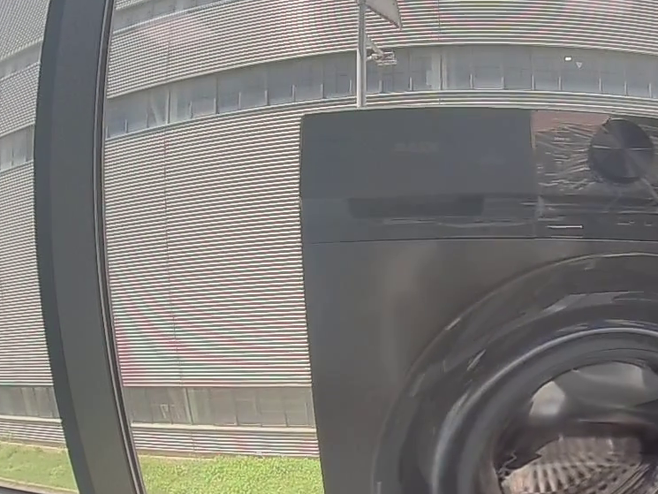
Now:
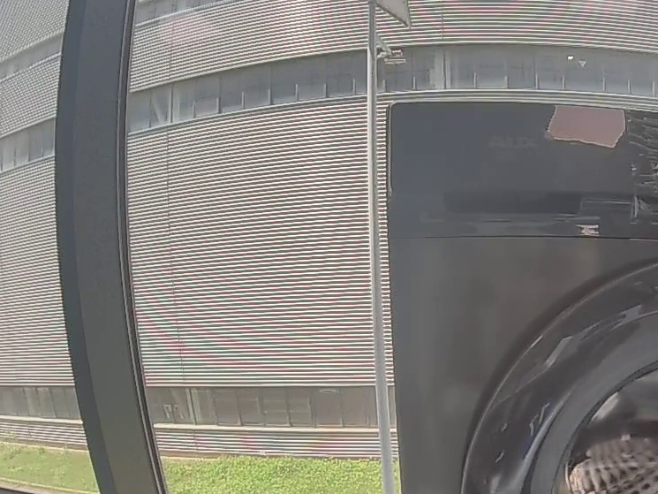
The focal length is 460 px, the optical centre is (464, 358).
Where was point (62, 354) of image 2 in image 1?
[44, 354]
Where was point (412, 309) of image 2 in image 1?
[327, 311]
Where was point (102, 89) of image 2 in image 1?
[78, 95]
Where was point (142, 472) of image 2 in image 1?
[119, 468]
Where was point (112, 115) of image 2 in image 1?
[89, 120]
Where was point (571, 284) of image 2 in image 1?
[481, 284]
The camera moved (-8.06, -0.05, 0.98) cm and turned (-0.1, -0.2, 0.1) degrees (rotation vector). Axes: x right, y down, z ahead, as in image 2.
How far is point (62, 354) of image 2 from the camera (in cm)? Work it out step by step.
Same point in image 1: (44, 354)
Lens distortion: too large to triangulate
Depth by eye ≈ 100.9 cm
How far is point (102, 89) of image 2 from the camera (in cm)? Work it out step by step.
Same point in image 1: (78, 95)
Lens distortion: too large to triangulate
Depth by eye ≈ 81.1 cm
